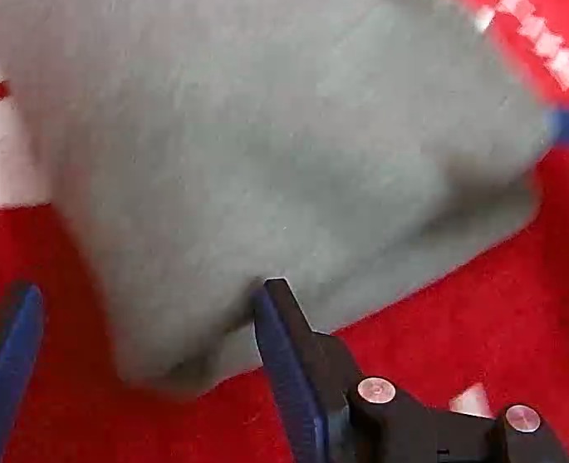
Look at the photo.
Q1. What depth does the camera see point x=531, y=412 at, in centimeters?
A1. 8.2 centimeters.

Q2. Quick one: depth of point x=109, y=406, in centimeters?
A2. 14.3 centimeters.

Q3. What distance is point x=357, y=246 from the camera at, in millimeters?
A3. 160 millimeters.

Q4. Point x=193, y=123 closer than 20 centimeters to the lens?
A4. Yep.

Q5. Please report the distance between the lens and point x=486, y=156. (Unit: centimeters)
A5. 18.3 centimeters.

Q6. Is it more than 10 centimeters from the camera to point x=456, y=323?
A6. Yep.

